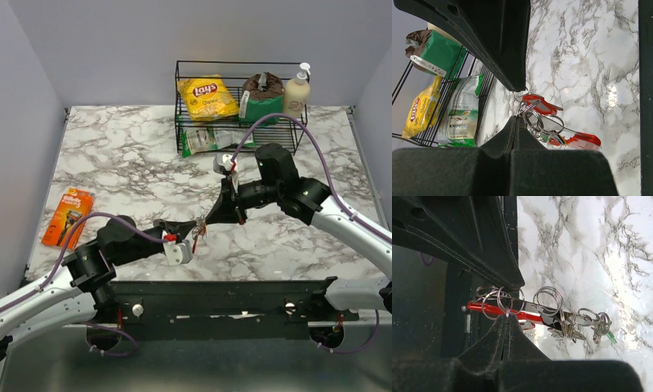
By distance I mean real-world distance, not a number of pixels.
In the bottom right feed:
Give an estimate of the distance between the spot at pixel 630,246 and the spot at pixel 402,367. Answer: ~42.0 centimeters
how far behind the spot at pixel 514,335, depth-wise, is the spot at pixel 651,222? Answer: ~28.6 centimeters
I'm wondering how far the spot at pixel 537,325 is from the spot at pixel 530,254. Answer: ~14.2 centimeters
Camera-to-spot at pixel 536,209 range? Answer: ~47.7 centimeters
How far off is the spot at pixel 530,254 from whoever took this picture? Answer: ~44.9 centimeters
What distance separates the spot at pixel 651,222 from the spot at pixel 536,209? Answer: ~21.7 centimeters
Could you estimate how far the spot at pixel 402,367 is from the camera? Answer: ~3.3 centimeters
